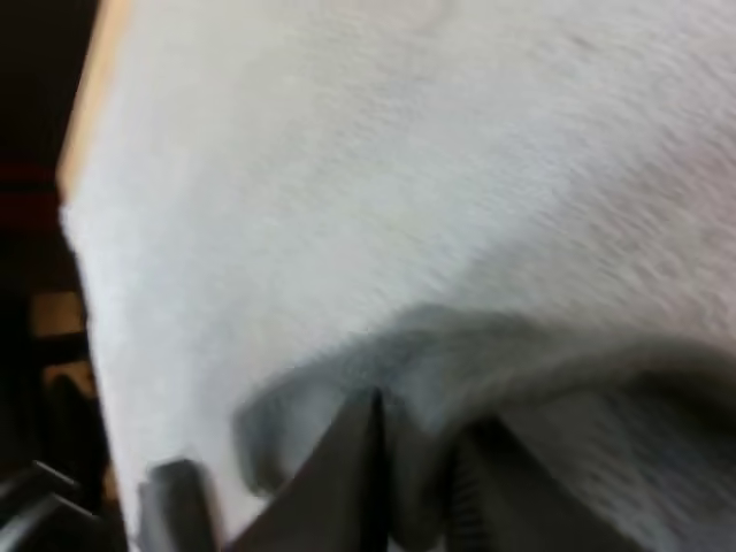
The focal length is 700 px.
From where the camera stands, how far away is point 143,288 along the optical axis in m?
0.495

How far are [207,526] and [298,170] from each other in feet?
0.840

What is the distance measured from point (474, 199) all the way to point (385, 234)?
0.046 metres

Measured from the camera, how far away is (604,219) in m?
0.166

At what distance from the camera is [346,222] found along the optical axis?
26.2 cm

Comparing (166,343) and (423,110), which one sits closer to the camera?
(423,110)

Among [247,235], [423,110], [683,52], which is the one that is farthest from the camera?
[247,235]

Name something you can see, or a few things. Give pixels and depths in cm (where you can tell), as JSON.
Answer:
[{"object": "grey towel", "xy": [575, 380]}, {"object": "wooden table", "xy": [98, 79], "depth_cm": 52.6}, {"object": "white mat", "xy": [345, 161], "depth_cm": 25.7}]

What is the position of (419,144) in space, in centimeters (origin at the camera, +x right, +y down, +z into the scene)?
(1.3, -4.5, 22.0)

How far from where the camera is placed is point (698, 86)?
143 millimetres

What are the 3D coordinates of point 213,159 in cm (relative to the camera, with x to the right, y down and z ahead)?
(-8.4, -6.6, 36.2)

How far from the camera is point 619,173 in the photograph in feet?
0.530

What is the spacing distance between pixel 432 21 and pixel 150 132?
281 mm

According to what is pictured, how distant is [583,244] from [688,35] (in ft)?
0.169

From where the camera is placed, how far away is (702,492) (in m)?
0.161

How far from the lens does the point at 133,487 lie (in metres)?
0.583

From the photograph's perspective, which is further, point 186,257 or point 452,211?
point 186,257

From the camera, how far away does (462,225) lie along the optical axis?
208mm
